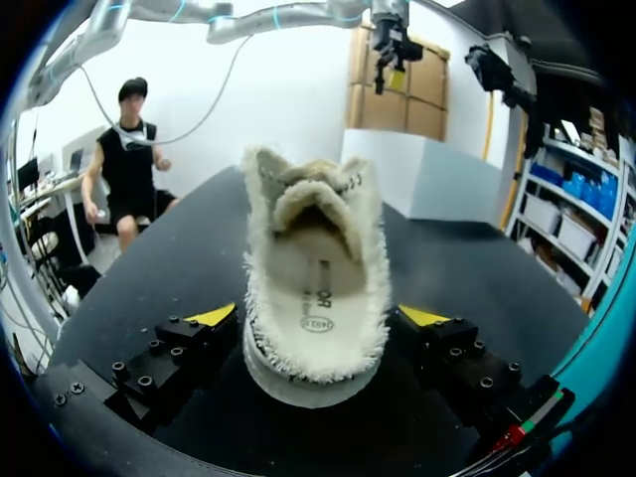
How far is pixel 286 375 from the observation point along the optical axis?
6.8 cm

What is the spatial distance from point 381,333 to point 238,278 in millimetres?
127

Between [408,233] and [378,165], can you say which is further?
[378,165]

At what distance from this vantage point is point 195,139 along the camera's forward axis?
125.1 centimetres

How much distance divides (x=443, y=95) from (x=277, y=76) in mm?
1262

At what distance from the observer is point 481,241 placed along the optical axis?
292mm

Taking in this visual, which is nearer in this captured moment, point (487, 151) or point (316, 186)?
point (316, 186)

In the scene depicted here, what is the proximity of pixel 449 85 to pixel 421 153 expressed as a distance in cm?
162.6

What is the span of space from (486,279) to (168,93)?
1.961m

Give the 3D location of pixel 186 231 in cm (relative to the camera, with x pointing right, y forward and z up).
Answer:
(-16.4, 22.5, 0.5)

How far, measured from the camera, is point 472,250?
0.257 metres

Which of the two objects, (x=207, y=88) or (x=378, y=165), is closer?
(x=378, y=165)

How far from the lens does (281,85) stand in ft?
3.848

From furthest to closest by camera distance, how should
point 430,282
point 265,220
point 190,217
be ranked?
1. point 190,217
2. point 430,282
3. point 265,220

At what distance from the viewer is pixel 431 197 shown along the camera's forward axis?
32.7 cm

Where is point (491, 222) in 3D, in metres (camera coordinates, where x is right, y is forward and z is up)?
(0.443, 0.407, 0.034)

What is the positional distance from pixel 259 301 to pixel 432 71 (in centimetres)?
186.3

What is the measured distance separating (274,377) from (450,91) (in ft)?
6.385

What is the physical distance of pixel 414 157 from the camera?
1.000 feet

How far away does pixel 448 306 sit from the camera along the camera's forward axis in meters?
0.154

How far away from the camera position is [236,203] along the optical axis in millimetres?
325

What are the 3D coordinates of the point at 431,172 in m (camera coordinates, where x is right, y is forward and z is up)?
(0.187, 0.304, 0.105)

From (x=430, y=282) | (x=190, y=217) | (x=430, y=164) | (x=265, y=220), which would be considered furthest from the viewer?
(x=430, y=164)
